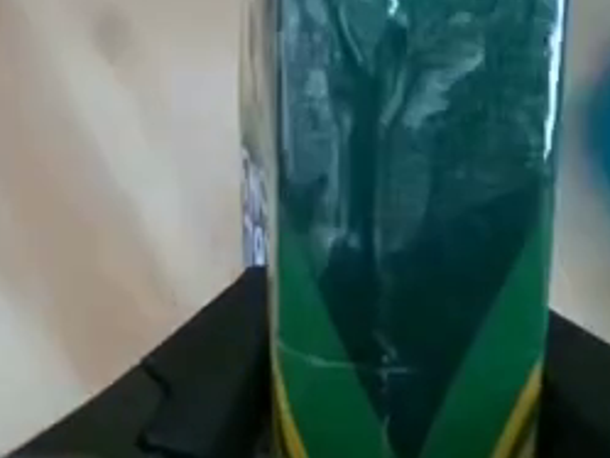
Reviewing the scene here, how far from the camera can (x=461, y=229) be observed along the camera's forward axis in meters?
0.070

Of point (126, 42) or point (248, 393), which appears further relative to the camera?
point (126, 42)

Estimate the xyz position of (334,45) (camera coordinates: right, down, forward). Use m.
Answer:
(0.003, -0.016, 0.069)

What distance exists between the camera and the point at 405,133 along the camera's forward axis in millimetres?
69

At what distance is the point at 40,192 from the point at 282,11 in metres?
0.183

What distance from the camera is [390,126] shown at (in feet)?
0.227

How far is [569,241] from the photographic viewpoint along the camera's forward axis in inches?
9.46

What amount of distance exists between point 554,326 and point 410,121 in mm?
31

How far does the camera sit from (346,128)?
6.9cm

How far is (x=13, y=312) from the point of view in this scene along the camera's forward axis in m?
0.235

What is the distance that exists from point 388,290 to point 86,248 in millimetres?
180

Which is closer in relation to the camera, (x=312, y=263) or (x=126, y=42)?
(x=312, y=263)

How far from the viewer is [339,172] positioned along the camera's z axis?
0.070m

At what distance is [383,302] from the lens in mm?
71

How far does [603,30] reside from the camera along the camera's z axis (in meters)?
0.241

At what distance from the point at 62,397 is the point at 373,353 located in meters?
0.185

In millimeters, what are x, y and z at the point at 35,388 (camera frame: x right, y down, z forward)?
(-79, 46, 235)

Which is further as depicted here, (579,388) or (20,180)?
(20,180)

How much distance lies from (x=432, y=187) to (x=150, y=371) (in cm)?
3.1

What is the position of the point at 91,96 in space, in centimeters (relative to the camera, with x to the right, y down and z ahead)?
(-6.4, -4.0, 23.6)

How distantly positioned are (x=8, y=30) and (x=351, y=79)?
197 mm
